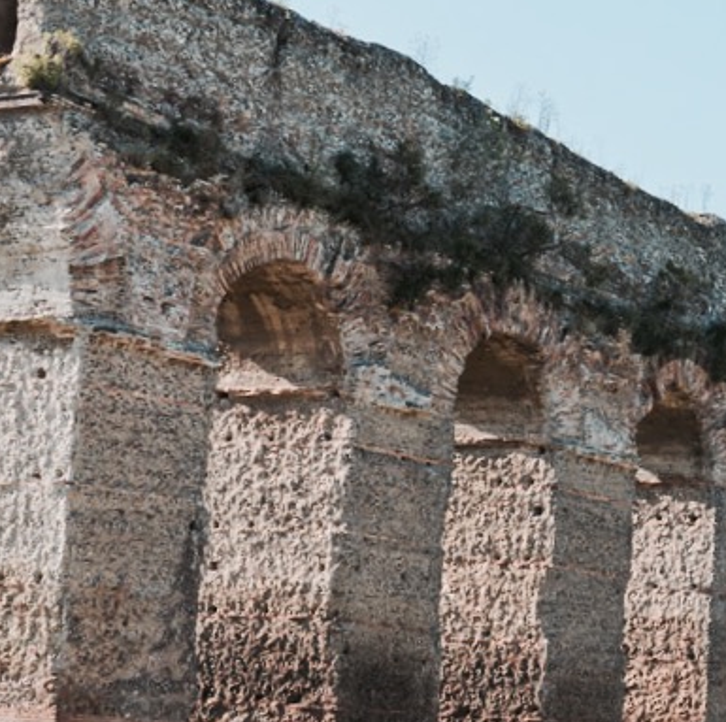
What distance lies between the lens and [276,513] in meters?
17.6

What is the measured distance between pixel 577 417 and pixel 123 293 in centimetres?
666

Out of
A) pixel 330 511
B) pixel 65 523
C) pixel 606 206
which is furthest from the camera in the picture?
pixel 606 206

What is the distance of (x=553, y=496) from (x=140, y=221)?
248 inches

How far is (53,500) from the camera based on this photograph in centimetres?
1457

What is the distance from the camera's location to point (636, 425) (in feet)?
69.5

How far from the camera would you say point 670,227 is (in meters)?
22.3

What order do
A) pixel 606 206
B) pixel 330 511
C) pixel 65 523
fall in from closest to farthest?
pixel 65 523
pixel 330 511
pixel 606 206

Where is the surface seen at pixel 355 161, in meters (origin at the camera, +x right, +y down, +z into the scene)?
(-0.07, -1.76, 17.55)

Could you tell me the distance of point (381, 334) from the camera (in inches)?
693

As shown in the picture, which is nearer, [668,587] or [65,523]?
[65,523]

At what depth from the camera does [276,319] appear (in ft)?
58.2

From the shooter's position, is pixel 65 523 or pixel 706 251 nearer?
pixel 65 523

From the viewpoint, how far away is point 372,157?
1780cm

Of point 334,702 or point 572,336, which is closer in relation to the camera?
point 334,702

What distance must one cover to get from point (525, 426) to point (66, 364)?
6.67 m

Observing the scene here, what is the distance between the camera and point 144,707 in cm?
1478

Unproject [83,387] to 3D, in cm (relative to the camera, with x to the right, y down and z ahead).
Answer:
(-205, 19, 1464)

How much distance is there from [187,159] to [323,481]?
10.7ft

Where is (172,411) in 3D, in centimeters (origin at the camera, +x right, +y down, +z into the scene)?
(-146, 39, 1525)

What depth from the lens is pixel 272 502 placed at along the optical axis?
17647 millimetres

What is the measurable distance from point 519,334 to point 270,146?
384cm

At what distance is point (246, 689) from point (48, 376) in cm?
404
